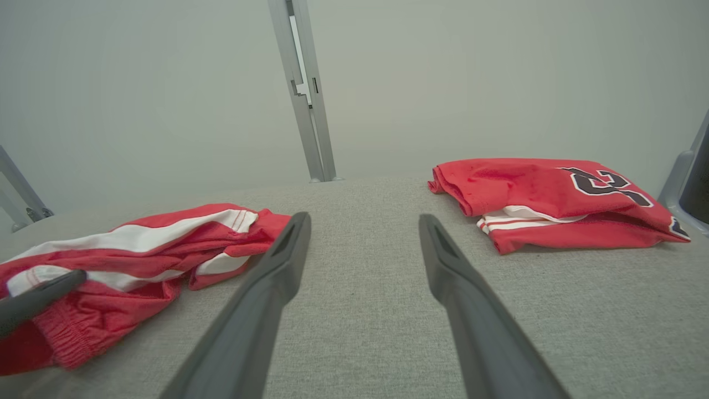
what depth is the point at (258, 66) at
The z-distance from the camera to the point at (258, 66) is 64.8 centimetres.
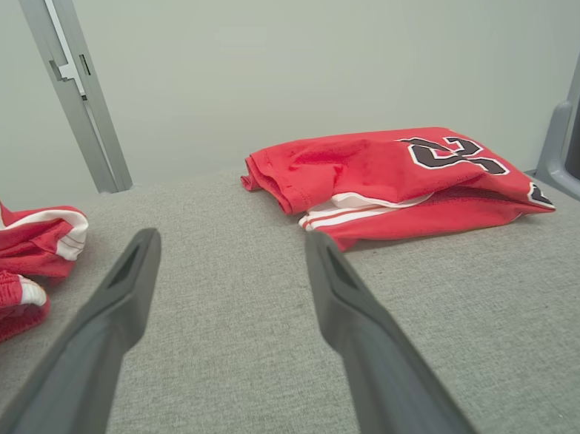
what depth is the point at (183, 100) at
The z-distance from the camera to the point at (183, 100) is 66.5 centimetres.
